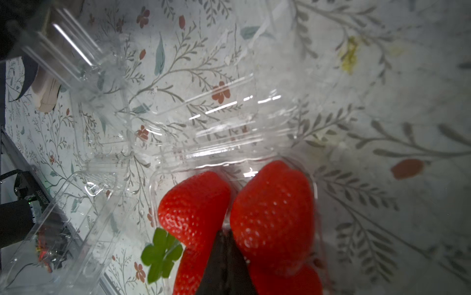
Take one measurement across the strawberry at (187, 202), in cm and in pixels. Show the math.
Actual size ≈ 3.7 cm
Opposite edges: (167, 192), (222, 221)
Apparent size = √((222 − 167)² + (221 − 192)²) = 62 px
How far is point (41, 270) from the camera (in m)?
0.257
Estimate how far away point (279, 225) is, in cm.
6.7
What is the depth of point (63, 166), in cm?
24.5
